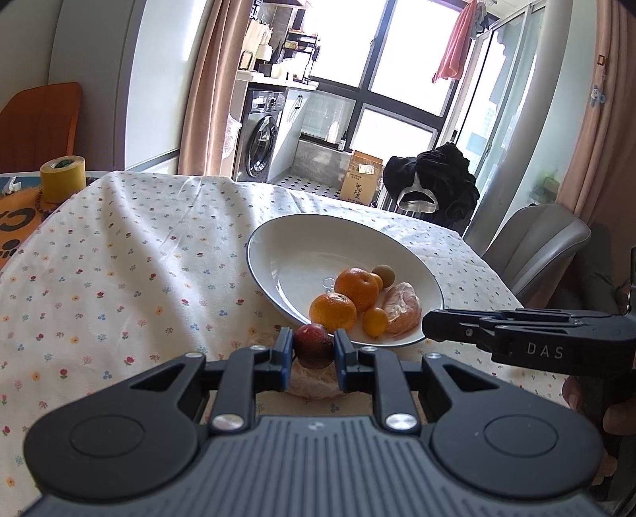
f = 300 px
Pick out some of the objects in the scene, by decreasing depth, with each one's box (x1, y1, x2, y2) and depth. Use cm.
1. cardboard box: [339, 151, 383, 206], 245.0 cm
2. washing machine: [233, 88, 286, 182], 158.8 cm
3. pink curtain: [432, 0, 477, 83], 149.2 cm
4. pink curtain: [178, 0, 252, 175], 100.8 cm
5. gray chair: [483, 204, 591, 306], 95.8 cm
6. white bowl: [246, 214, 444, 347], 32.2 cm
7. brown round fruit: [372, 264, 396, 289], 31.9 cm
8. brown round fruit: [334, 268, 380, 313], 26.7 cm
9. orange tangerine: [362, 307, 389, 338], 25.7 cm
10. brown round fruit: [309, 292, 357, 333], 23.3 cm
11. brown round fruit: [293, 324, 334, 369], 13.5 cm

